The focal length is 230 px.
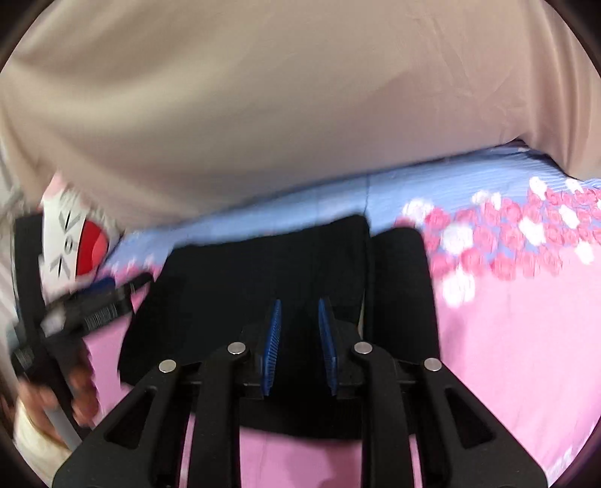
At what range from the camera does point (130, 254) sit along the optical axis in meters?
0.474

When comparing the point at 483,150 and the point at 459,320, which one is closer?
the point at 459,320

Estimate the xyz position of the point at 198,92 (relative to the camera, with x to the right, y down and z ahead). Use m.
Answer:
(-0.097, -0.145, 0.171)

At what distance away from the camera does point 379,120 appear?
0.196 metres

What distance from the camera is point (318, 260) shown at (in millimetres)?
189

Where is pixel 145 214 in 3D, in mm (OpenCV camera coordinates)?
(-339, -64, 427)

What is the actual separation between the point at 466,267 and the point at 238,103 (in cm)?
26.3

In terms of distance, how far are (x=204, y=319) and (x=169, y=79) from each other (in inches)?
9.51

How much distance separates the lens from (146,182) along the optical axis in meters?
0.324

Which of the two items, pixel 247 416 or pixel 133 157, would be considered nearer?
pixel 247 416

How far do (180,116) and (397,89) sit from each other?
214mm

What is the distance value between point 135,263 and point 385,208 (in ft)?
1.678

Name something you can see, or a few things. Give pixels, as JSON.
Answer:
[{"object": "pants", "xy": [263, 278]}]

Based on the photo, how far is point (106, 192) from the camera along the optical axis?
37.0cm

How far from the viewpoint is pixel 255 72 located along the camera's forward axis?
6.20 inches

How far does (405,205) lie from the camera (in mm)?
258

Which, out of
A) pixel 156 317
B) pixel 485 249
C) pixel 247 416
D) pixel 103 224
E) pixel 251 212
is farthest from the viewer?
pixel 103 224

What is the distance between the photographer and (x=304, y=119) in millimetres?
199
